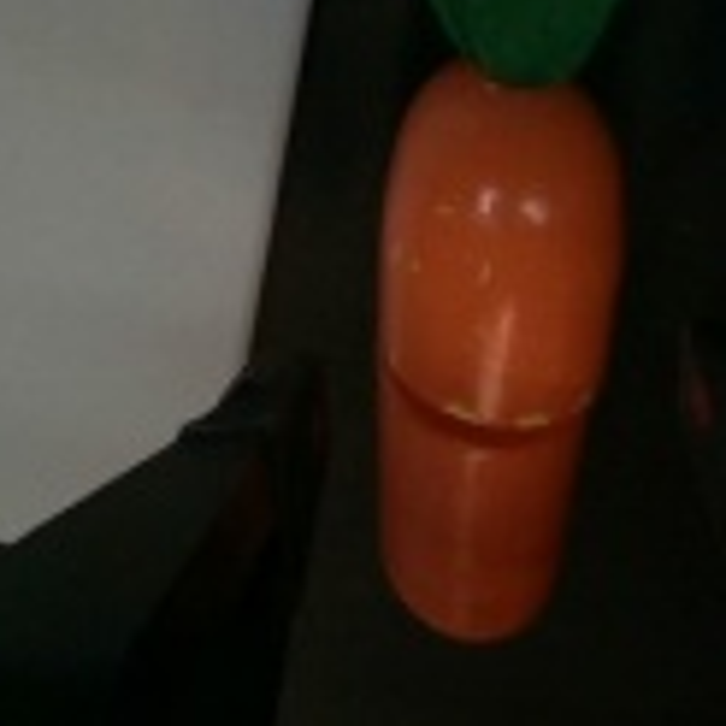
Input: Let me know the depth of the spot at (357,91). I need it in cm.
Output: 17 centimetres
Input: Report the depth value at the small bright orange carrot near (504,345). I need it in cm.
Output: 14 centimetres
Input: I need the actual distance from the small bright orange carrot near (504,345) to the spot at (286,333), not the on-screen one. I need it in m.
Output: 0.06 metres
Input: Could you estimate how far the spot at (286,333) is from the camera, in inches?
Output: 8 inches
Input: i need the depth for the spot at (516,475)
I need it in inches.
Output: 6 inches
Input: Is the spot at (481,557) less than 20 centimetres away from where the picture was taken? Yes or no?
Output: yes
